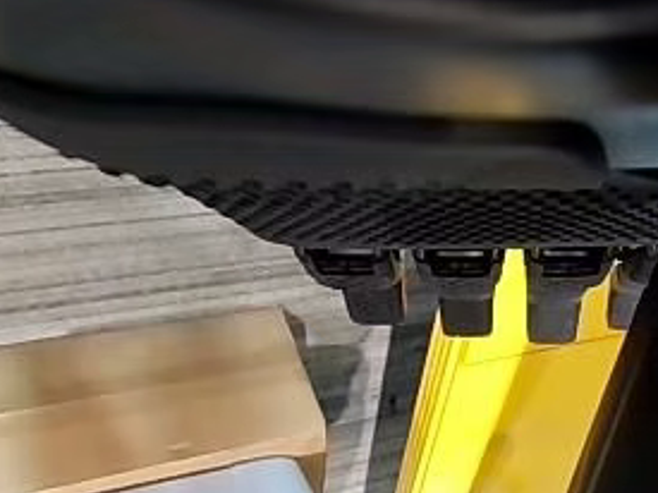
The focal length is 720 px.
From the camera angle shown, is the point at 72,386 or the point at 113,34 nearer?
the point at 113,34

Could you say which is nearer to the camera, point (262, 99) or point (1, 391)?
point (262, 99)

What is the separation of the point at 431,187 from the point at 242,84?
0.062 ft

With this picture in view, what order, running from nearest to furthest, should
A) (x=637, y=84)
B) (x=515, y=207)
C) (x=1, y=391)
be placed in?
(x=637, y=84) < (x=515, y=207) < (x=1, y=391)

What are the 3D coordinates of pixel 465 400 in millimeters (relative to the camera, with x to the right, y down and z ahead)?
(154, 178, 827)

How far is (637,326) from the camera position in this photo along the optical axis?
66mm

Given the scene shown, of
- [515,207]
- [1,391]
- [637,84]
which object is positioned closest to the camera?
[637,84]

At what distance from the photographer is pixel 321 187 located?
0.076 metres

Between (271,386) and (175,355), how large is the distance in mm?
113

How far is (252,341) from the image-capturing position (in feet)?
2.966

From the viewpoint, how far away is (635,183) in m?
0.065

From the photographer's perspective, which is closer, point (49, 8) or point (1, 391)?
point (49, 8)

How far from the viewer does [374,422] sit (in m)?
1.155

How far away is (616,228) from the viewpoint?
82 mm

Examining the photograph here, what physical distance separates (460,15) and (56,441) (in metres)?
0.828

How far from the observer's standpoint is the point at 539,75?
5.7 cm

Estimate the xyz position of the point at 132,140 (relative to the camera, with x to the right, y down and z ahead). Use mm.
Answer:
(-16, -8, 69)

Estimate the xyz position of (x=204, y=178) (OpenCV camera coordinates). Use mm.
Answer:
(-11, -6, 73)

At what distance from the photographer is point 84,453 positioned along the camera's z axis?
791mm

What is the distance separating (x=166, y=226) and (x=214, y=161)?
766 mm

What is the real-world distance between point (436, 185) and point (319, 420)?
0.786 m

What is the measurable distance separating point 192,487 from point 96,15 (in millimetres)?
783

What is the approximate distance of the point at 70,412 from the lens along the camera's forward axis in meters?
0.827
